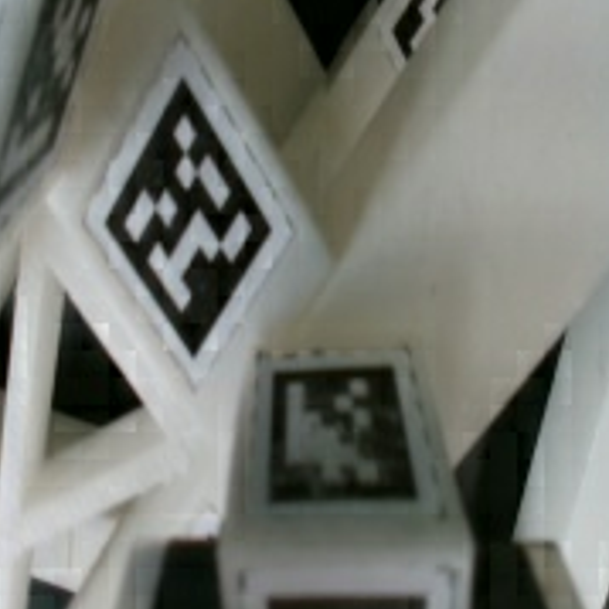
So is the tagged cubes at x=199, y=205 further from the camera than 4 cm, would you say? Yes
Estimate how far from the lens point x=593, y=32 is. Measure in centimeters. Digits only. 7.7
